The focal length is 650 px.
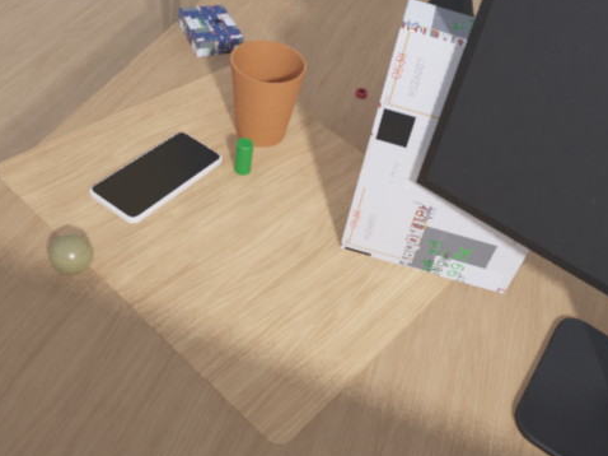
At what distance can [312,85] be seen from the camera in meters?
0.93

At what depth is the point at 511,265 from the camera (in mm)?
685

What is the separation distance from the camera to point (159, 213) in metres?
0.73

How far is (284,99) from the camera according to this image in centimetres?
76.6

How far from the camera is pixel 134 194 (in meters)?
0.73

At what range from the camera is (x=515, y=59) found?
48.0 centimetres

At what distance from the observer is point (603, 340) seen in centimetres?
68.4

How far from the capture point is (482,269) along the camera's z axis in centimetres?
70.0

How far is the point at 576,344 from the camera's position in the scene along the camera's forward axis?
0.68 metres
